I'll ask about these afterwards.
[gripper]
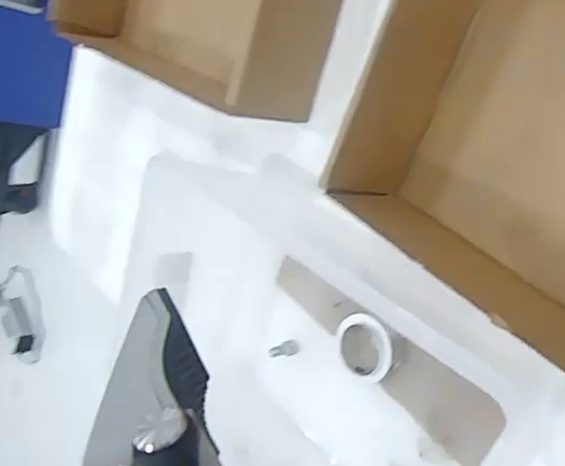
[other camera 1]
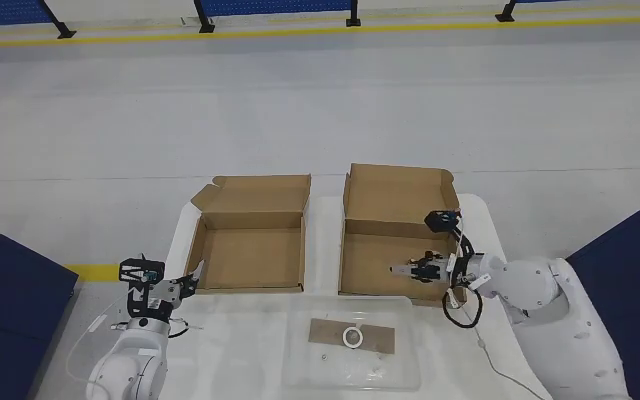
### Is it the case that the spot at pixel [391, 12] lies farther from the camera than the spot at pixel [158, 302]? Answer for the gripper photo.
yes

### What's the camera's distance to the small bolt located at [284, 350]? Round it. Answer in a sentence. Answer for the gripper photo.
Seen from the camera, the small bolt located at [284, 350] lies at a depth of 41 cm.

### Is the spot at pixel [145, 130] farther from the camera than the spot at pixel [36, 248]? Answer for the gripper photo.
no

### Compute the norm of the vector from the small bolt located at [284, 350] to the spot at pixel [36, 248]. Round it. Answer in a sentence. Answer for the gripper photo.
The actual distance between the small bolt located at [284, 350] and the spot at pixel [36, 248] is close to 257 cm.

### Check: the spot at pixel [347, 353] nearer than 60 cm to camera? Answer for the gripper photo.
yes

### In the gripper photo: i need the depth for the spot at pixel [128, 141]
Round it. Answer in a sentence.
The spot at pixel [128, 141] is at a depth of 60 cm.

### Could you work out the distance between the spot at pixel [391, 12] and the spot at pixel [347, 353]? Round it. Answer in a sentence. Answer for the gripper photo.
In the real scene, the spot at pixel [391, 12] and the spot at pixel [347, 353] are separated by 22 cm, point to point.

